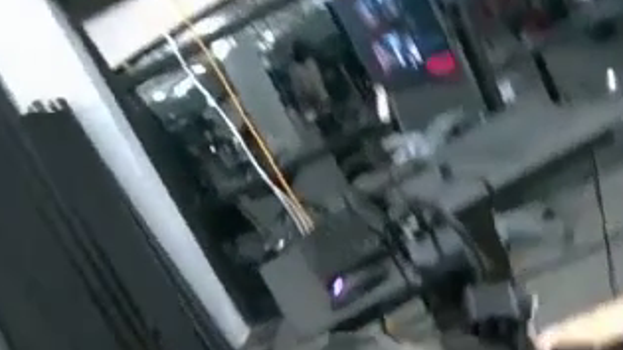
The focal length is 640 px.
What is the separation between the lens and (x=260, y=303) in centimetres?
435.8

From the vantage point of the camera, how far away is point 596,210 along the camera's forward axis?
3.42 m

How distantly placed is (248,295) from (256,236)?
16.05 inches

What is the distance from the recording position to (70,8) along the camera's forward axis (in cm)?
411.8

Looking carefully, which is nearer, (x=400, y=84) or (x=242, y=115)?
(x=400, y=84)

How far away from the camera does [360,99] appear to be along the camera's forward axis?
4.17 metres

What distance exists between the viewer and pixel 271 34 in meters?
4.13

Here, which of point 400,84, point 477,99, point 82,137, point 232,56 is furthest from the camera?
point 232,56

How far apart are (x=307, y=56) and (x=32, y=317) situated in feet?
7.21

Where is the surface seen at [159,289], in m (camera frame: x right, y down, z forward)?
(-0.836, 0.638, 3.549)

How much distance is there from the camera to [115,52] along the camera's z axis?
4.17 meters

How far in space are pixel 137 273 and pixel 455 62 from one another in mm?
2664

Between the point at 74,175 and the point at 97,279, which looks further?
the point at 74,175

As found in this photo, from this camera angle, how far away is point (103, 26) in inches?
162.68

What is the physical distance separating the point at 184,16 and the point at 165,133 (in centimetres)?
74.1

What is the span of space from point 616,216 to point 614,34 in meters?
1.38

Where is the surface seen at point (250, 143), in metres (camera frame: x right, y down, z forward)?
(-0.391, -0.195, 4.268)

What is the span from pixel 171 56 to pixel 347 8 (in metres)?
2.71

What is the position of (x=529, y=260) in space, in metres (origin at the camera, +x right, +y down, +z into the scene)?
(1.128, 0.440, 3.234)

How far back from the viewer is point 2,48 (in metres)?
3.67

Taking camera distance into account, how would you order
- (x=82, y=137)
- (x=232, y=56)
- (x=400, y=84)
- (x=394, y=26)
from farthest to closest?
(x=232, y=56)
(x=82, y=137)
(x=400, y=84)
(x=394, y=26)

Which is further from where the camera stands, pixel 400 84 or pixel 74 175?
pixel 74 175

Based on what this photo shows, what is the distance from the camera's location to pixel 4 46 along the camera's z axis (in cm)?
367.2
